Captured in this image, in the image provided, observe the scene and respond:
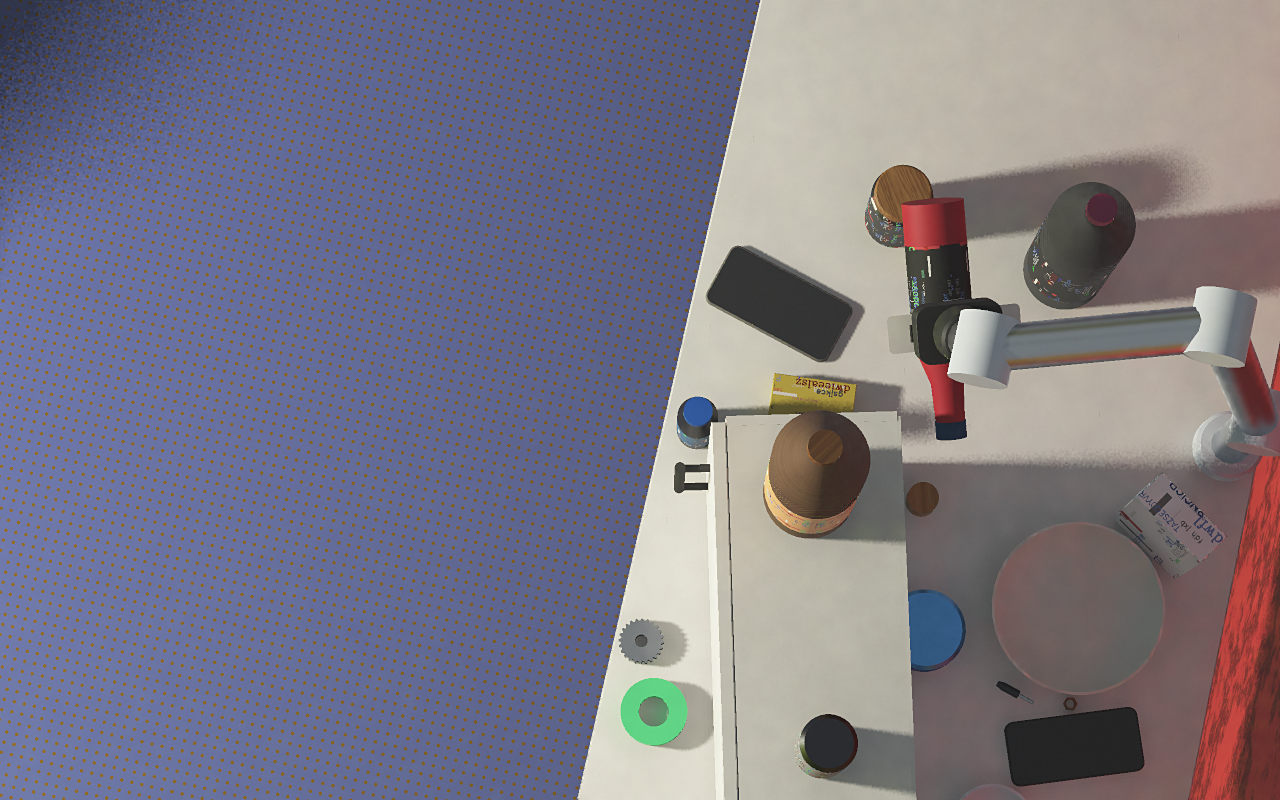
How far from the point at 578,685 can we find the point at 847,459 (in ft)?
5.10

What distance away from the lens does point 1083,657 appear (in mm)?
3458

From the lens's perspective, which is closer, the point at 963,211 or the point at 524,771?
the point at 963,211

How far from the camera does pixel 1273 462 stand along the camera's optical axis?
418.5 cm

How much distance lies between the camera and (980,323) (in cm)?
291.9

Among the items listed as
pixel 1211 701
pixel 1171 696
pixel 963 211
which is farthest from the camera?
pixel 1211 701

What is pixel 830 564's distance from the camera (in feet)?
10.23

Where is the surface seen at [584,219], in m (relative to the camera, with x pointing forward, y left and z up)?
(4.453, 0.075, 0.245)

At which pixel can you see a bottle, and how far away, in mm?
(696, 422), 3373 mm

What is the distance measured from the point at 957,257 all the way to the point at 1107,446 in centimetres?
45.8

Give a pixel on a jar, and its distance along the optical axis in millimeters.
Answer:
(889,201), 3405 millimeters

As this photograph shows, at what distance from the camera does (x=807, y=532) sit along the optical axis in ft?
10.08

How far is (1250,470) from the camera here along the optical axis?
346.1cm

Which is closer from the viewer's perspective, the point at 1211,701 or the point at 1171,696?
the point at 1171,696

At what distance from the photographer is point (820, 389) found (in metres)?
3.48

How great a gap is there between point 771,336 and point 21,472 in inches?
52.32

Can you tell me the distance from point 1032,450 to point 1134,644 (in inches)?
9.17

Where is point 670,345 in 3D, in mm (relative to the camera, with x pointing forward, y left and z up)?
(4425, -41, 74)

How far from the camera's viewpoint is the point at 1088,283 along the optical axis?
3379 millimetres
